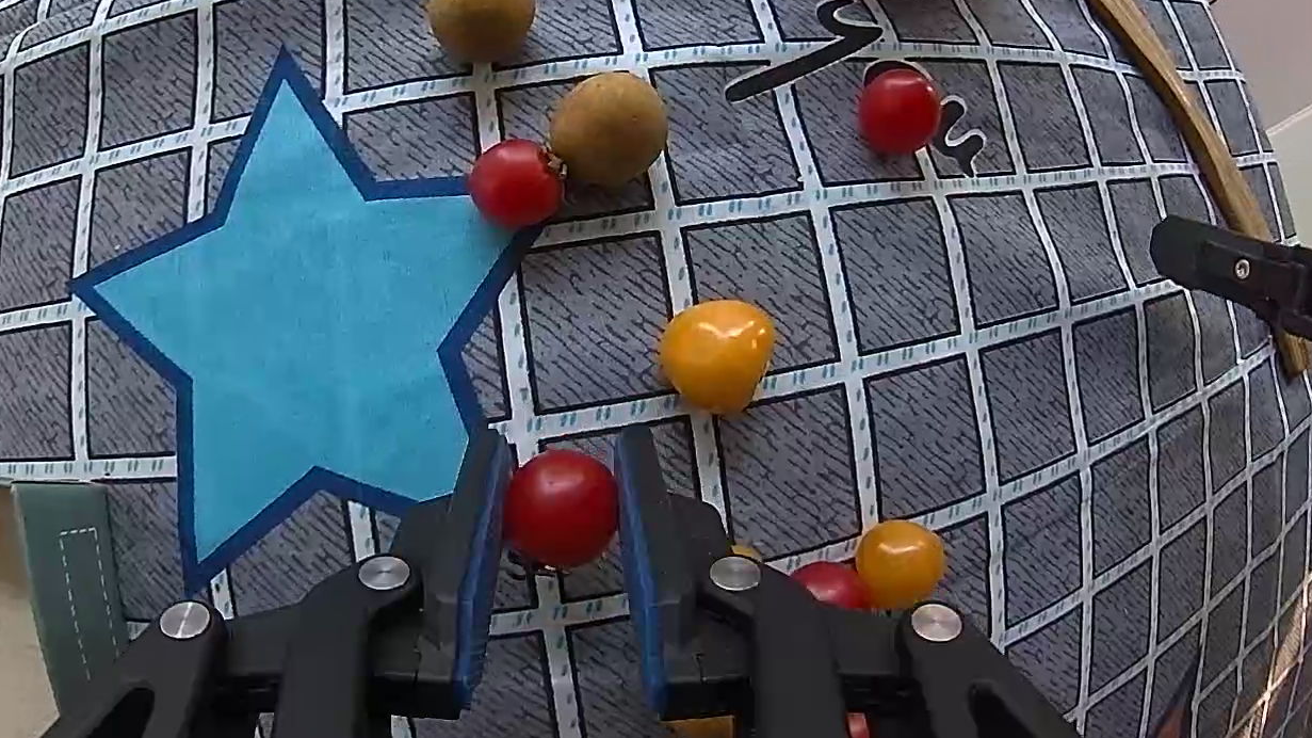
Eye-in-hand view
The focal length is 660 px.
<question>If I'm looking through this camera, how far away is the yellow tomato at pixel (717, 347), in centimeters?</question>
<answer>Approx. 13.2 centimeters.</answer>
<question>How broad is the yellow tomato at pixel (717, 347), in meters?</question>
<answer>Approx. 0.023 meters.</answer>
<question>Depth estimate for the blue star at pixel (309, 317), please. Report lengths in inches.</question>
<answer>Approx. 5.8 inches.</answer>
